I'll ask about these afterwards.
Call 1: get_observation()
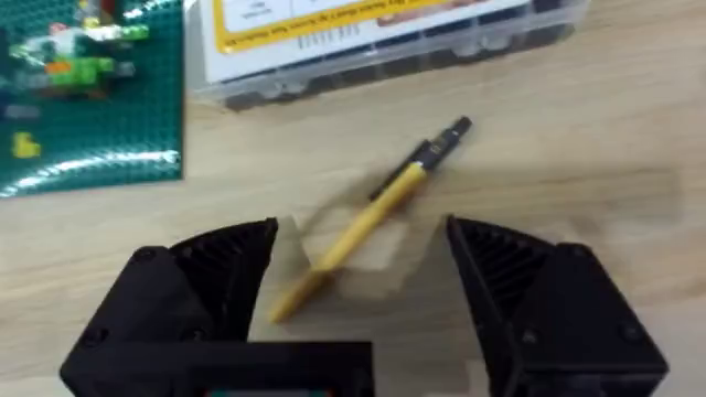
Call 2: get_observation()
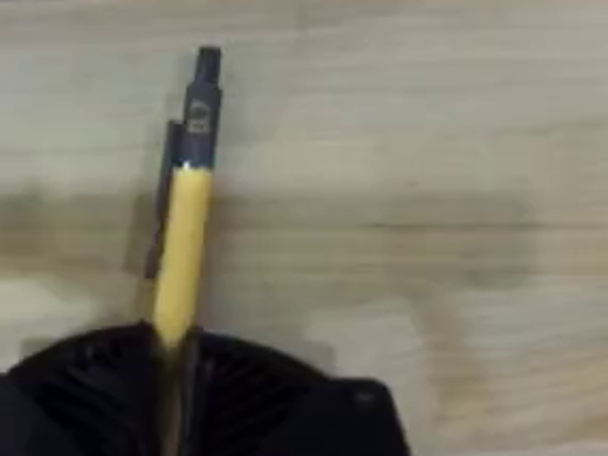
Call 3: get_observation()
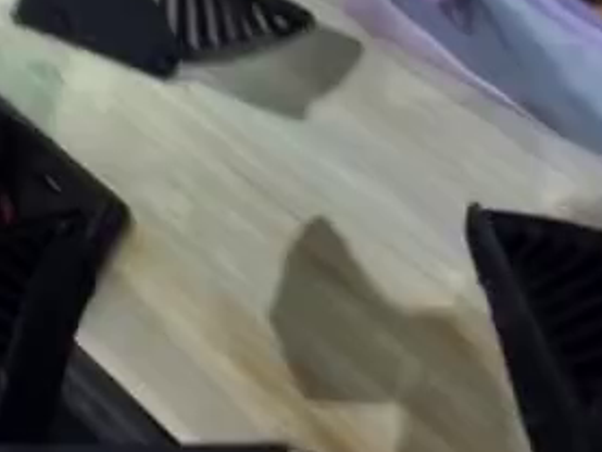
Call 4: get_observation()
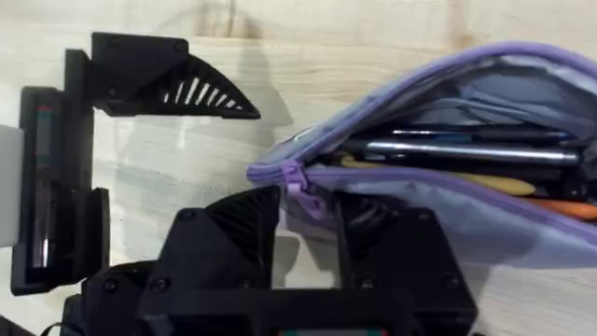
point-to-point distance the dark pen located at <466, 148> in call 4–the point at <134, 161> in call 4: 12.2in
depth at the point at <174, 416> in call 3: 15.0in
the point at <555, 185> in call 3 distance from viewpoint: 12.4in
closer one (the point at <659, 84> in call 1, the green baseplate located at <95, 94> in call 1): the point at <659, 84> in call 1
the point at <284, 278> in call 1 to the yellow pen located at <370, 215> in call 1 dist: 2.4in
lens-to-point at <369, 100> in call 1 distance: 9.0in
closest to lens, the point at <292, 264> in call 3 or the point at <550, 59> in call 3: the point at <550, 59> in call 3
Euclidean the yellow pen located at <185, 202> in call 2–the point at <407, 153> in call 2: 2.9in
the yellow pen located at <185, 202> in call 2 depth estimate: 7.7in
